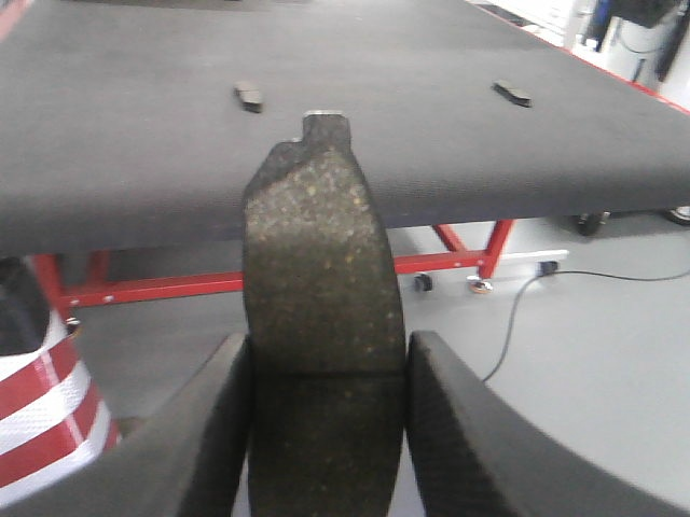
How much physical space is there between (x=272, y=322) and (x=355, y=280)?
0.064ft

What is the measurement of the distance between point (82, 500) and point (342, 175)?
3.20 inches

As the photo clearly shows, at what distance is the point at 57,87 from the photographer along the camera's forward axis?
0.856 meters

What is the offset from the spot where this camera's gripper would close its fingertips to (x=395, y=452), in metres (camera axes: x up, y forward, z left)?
(-0.021, 0.006, -0.015)

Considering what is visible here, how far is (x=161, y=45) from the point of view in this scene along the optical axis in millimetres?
1079

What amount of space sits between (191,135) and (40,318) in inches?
13.84

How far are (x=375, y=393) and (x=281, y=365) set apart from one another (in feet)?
0.068

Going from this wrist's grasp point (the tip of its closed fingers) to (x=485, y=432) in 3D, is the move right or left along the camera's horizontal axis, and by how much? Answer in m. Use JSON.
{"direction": "right", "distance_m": 0.024}

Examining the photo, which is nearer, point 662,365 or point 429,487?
point 429,487

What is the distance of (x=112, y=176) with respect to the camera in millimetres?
663

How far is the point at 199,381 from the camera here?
3.63 inches

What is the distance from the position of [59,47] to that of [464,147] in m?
0.772

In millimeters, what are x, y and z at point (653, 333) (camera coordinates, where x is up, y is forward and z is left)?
(-317, 1730, -1046)

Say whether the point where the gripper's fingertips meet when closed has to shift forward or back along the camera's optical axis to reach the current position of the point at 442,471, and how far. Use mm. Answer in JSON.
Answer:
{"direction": "back", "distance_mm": 29}

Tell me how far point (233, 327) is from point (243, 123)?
2.973ft

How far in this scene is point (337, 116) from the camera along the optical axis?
0.506 feet

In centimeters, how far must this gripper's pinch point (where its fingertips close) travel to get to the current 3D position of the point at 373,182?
61.7

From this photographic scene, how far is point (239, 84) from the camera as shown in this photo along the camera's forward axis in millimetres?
911

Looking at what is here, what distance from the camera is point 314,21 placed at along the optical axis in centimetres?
136.4

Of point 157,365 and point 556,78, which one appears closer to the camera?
point 556,78

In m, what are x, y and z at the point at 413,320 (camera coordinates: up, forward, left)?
(-0.270, 1.684, -0.262)

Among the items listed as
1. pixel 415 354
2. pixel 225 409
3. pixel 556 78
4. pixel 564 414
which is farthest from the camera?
pixel 564 414

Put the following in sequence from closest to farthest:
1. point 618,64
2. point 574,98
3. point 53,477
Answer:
point 53,477, point 574,98, point 618,64

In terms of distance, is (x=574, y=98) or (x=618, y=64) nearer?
(x=574, y=98)

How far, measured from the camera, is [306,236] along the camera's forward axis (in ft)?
0.374

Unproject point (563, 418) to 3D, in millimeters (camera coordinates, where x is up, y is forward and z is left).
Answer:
(-488, 1426, -620)

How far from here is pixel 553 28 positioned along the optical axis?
144.8 centimetres
